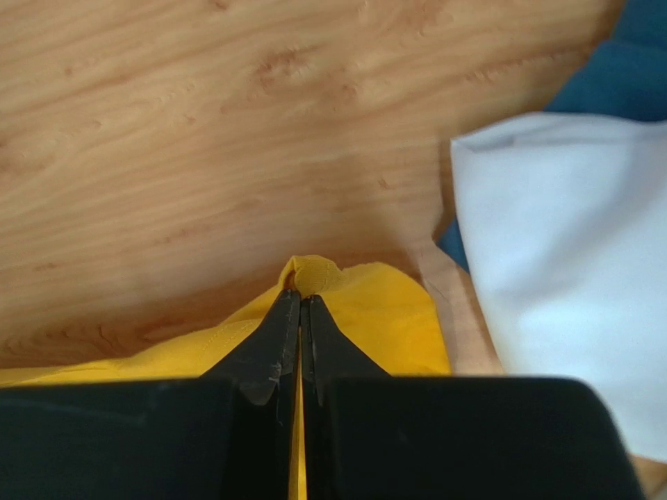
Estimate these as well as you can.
Would you say the surface at (480, 464) is behind the surface at (446, 223), depth-wise, from the camera's view?
Options: Yes | No
No
Determine whether the surface at (598, 383) is located at a distance greater than 0.2 metres from the camera.
Options: No | Yes
Yes
In this photo, does the surface at (332, 325) lie less than 0.18 metres from the point the shot was taken from?
Options: No | Yes
Yes
The surface at (380, 241) — depth?
Options: 0.186 metres | 0.364 metres
0.364 metres
At what distance from the camera does the surface at (392, 44) appear?
Options: 0.212 metres | 0.546 metres | 0.340 metres | 0.132 metres
0.340 metres
distance camera the surface at (342, 198)
Options: 0.199 metres | 0.059 metres | 0.363 metres | 0.109 metres
0.363 metres
What's the distance between the surface at (380, 241) and the surface at (342, 198)?
Options: 0.141 metres | 0.080 metres | 0.026 metres | 0.045 metres
0.045 metres
